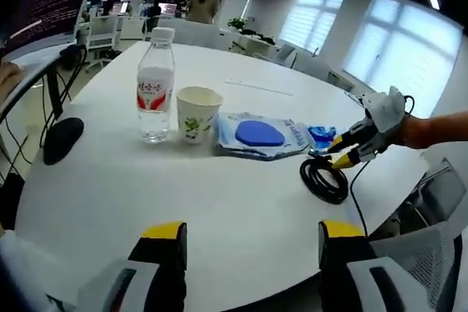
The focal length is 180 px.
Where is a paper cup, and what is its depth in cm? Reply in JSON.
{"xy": [198, 113], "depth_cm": 24.0}
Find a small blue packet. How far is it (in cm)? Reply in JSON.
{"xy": [320, 135], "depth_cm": 42.8}
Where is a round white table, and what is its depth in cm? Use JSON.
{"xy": [213, 191], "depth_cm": 23.0}
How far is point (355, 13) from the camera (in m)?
2.056
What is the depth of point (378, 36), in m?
1.822
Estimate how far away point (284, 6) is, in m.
3.692
